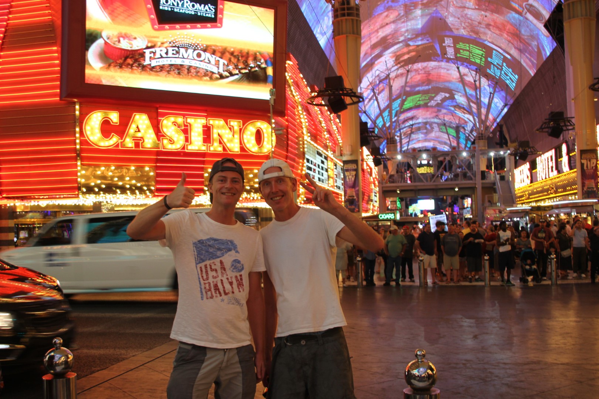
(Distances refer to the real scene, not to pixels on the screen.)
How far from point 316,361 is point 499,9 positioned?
46519 millimetres

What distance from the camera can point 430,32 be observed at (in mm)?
52719

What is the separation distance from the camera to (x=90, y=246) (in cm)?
1203

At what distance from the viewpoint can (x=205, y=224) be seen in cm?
337

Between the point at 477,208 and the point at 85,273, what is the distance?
165ft

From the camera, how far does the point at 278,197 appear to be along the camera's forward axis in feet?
11.3

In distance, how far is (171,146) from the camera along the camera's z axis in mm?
18781

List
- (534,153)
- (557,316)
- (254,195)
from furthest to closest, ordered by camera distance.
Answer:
(534,153), (254,195), (557,316)

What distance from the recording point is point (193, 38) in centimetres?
1919

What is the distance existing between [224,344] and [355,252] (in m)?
15.6

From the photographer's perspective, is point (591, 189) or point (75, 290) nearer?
point (75, 290)

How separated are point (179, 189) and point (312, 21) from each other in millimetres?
30164

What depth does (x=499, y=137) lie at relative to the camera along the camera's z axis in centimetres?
6431

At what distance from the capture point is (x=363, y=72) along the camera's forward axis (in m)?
56.2

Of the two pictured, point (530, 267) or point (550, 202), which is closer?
point (530, 267)

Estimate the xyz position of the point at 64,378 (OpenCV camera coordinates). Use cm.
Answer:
(-143, 109, 354)

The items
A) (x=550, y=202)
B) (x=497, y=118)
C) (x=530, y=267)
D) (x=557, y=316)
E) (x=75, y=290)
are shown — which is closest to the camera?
(x=557, y=316)

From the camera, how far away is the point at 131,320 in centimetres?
1046

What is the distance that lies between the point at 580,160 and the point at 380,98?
4242 centimetres

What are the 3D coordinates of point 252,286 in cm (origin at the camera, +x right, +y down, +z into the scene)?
(-28, 52, 345)

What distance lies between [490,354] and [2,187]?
15447mm

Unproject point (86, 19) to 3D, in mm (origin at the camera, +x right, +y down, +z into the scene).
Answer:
(-6337, -5374, 17344)
